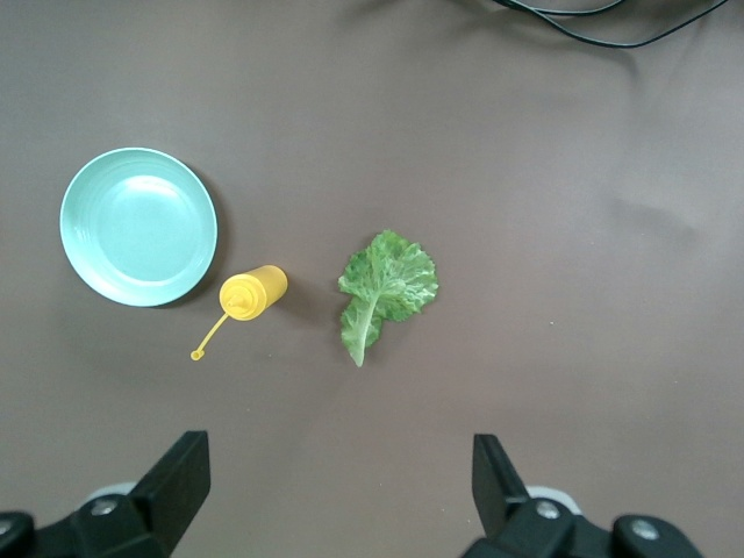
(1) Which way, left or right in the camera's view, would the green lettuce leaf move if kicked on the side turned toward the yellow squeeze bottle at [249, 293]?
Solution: right
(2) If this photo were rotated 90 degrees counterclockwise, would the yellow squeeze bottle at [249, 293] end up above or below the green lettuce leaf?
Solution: below
